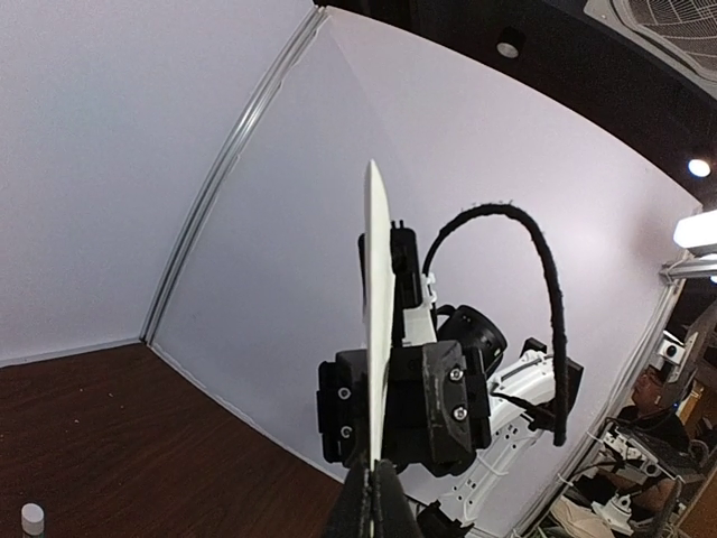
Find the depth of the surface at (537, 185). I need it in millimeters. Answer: The surface at (537, 185) sits about 707 mm away.
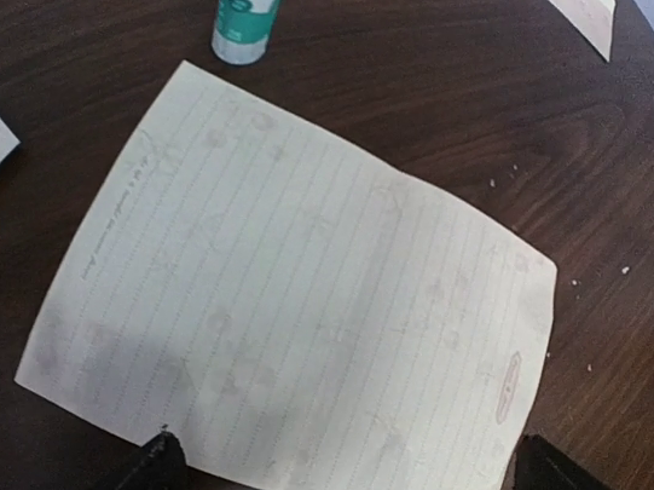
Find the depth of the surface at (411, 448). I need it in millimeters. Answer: The surface at (411, 448) sits about 148 mm away.
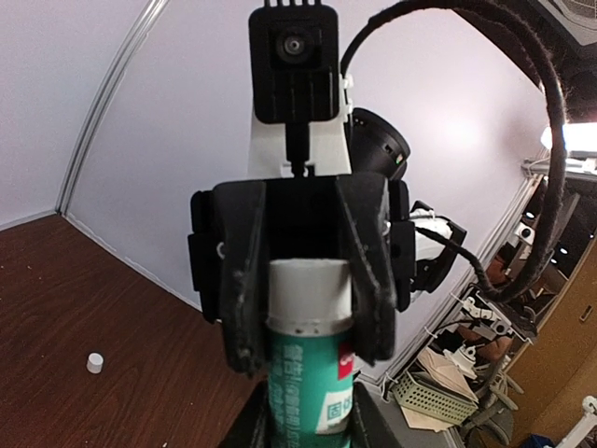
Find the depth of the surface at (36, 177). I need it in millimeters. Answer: The surface at (36, 177) sits about 535 mm away.
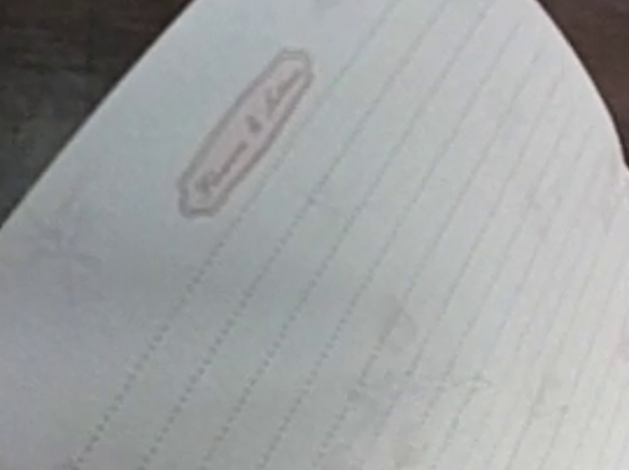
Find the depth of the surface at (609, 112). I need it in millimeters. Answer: The surface at (609, 112) sits about 182 mm away.
